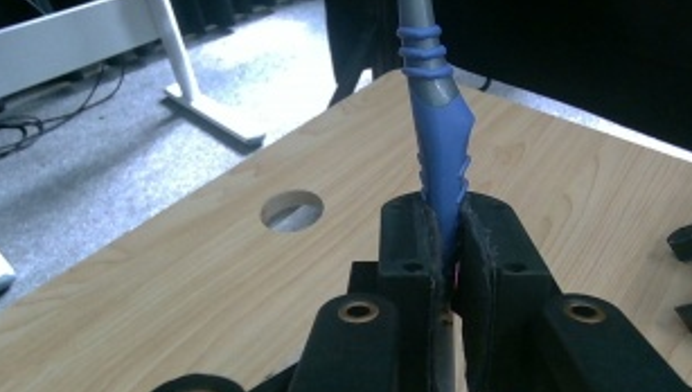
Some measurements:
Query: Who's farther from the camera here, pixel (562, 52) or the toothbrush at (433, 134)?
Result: Pixel (562, 52)
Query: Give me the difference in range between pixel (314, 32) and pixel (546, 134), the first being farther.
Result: 179 cm
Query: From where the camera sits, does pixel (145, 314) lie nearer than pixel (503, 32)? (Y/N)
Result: Y
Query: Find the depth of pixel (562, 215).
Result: 36 cm
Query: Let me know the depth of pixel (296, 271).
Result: 35 cm
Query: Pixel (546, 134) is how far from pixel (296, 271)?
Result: 27 cm
